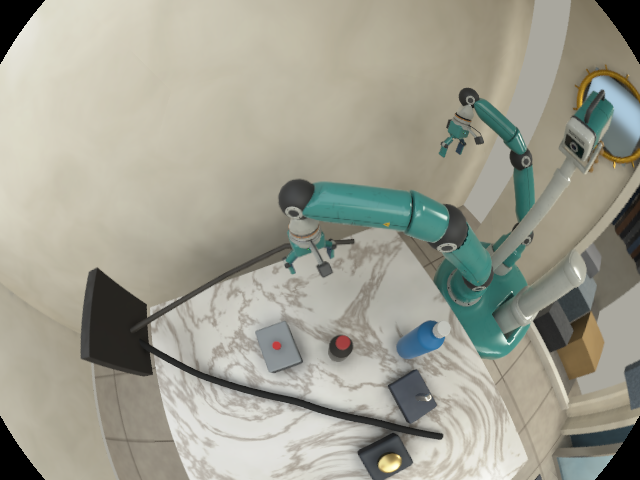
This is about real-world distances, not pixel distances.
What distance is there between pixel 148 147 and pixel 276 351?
2.681 feet

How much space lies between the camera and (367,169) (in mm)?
1164

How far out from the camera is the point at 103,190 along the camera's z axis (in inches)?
22.74

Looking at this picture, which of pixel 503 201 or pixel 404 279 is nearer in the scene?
pixel 404 279

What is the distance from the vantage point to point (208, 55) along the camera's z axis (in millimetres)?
460

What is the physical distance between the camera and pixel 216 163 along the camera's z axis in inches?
30.88

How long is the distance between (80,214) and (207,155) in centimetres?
70.2

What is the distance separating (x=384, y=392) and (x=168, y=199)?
1.06 m

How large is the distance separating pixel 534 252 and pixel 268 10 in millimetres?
2149

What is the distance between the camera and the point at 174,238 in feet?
3.12

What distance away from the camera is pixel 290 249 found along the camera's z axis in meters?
1.44

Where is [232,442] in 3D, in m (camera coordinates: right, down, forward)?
(-0.231, 0.534, 0.371)

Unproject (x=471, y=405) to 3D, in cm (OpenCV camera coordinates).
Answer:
(43.9, 47.9, 39.9)

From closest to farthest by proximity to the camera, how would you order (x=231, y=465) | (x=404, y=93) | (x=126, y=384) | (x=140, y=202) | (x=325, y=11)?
(x=231, y=465) < (x=325, y=11) < (x=140, y=202) < (x=404, y=93) < (x=126, y=384)

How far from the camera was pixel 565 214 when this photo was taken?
2.644 feet

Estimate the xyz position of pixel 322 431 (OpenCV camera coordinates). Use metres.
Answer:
(0.006, 0.482, 0.406)

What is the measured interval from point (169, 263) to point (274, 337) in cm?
92.5

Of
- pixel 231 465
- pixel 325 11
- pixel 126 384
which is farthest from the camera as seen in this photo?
pixel 126 384

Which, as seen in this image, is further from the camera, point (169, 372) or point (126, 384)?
point (126, 384)

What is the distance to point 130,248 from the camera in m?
0.84

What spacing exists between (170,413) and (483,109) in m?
1.32

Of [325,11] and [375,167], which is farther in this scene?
[375,167]

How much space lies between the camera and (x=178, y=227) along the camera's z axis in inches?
36.13
